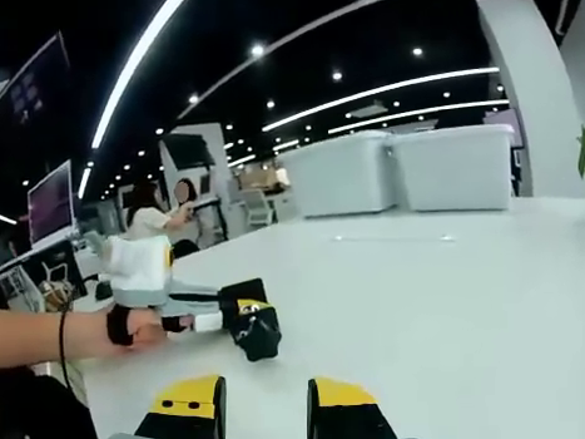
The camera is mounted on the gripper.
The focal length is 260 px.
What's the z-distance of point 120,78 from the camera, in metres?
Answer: 2.229 metres
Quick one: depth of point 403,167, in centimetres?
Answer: 76.7 centimetres
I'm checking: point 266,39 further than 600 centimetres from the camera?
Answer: no
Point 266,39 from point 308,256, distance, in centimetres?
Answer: 354.5 centimetres
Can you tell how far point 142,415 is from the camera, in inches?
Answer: 5.9 inches
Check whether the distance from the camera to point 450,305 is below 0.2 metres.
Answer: no
